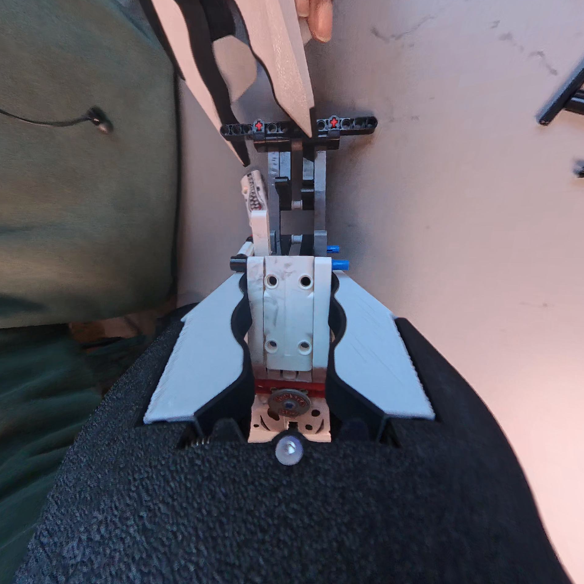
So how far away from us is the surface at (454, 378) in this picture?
around 72 millimeters
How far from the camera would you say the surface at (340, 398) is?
around 72 millimeters
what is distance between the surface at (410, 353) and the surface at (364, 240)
around 117 millimeters
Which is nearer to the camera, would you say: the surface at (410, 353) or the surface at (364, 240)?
the surface at (410, 353)
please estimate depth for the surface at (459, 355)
around 151 millimeters
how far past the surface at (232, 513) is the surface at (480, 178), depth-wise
around 90 millimeters
